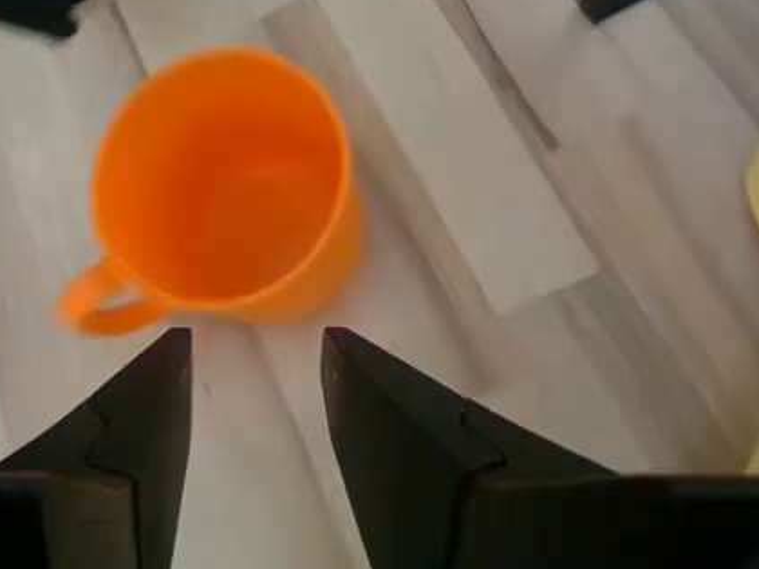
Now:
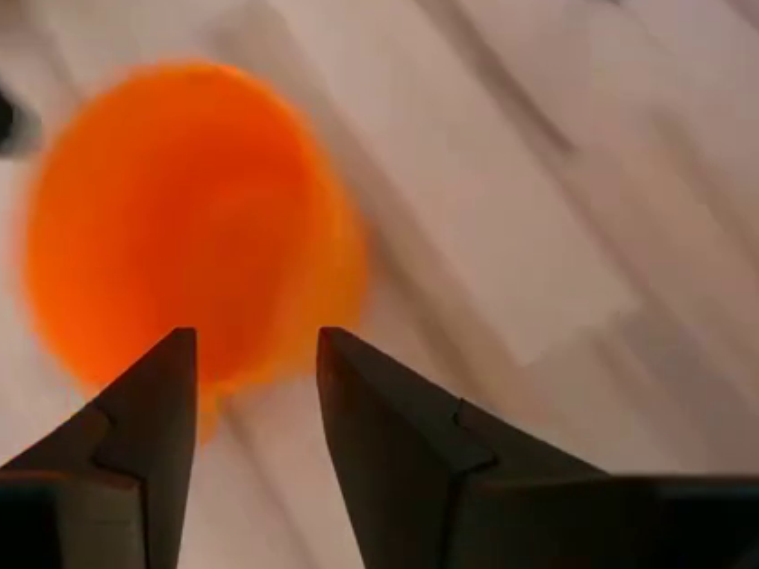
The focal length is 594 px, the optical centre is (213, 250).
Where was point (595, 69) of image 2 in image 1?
[582, 83]
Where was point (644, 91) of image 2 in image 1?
[618, 104]
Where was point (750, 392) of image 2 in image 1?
[675, 345]
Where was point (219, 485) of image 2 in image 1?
[236, 400]
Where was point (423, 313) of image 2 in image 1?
[424, 267]
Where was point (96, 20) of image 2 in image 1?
[162, 0]
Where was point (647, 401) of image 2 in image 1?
[597, 348]
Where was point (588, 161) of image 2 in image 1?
[569, 156]
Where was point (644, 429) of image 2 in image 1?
[592, 369]
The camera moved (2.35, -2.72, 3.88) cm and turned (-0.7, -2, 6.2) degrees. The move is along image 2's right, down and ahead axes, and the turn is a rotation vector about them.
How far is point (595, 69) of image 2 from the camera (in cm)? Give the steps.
Same point in image 1: (582, 83)
Lens distortion: small
Corrected for the turn = (582, 83) rotated by (0.7, 2, -6.2) degrees = (592, 30)
Disparity in y = 30 − 69 = -39 px
Pixels from centre = 30 − 250 = -220 px
Depth = (focal length × move down − pixels from centre × move ahead) / disparity = (594 × (-2.72) − (-220) × 3.88) / (-39) = (-1615.68 − (-853.6)) / (-39) = -762.08 / (-39) = 19.5 cm
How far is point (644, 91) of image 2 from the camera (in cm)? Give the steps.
Same point in image 1: (618, 104)
Lens distortion: small
Corrected for the turn = (618, 104) rotated by (0.7, 2, -6.2) degrees = (631, 47)
Disparity in y = 47 − 91 = -44 px
Pixels from centre = 47 − 250 = -203 px
Depth = (focal length × move down − pixels from centre × move ahead) / disparity = (594 × (-2.72) − (-203) × 3.88) / (-44) = (-1615.68 − (-787.64)) / (-44) = -828.04 / (-44) = 18.8 cm
